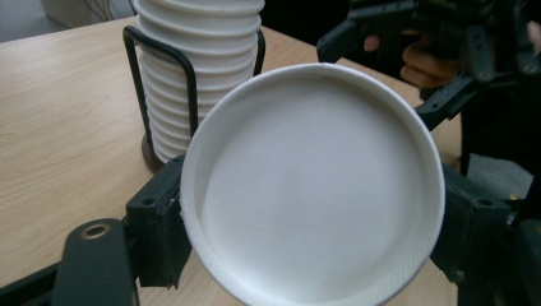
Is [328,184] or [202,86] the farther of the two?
[202,86]

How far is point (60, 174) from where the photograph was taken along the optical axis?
0.790ft

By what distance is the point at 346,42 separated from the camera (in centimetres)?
21.6

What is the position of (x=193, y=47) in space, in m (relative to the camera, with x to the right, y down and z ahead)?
(-0.049, -0.067, 0.176)

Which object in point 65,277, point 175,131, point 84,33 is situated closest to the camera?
point 65,277

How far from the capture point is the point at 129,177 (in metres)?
0.251

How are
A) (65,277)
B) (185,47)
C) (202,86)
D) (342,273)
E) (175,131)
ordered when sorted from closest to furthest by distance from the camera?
(65,277) < (342,273) < (185,47) < (202,86) < (175,131)

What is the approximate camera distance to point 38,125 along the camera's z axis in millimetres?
277

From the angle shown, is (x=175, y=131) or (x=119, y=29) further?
(x=119, y=29)

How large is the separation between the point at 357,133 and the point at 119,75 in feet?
1.260

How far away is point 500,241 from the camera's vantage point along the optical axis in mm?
63

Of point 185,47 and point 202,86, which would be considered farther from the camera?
point 202,86

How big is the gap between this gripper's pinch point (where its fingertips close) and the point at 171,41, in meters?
0.124

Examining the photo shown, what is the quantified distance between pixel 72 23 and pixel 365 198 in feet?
6.882

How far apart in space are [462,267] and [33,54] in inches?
19.63

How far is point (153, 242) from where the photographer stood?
7.0 centimetres

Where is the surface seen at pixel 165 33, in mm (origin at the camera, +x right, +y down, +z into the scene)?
(-67, -76, 175)

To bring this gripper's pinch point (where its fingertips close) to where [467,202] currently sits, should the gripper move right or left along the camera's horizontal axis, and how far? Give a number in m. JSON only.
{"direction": "right", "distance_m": 0.038}

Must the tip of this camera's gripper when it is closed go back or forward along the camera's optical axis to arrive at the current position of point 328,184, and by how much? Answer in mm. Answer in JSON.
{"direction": "back", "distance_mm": 42}

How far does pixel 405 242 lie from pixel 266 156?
4.1 centimetres

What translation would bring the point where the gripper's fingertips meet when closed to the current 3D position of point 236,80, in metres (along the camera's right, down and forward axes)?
(-0.035, -0.062, 0.096)

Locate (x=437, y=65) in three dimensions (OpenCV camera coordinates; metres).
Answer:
(0.133, -0.070, 0.219)

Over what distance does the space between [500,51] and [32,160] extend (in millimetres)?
372

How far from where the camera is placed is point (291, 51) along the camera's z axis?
524mm

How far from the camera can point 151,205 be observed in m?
0.068

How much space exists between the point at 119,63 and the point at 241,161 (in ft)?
1.311

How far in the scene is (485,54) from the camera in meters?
0.168
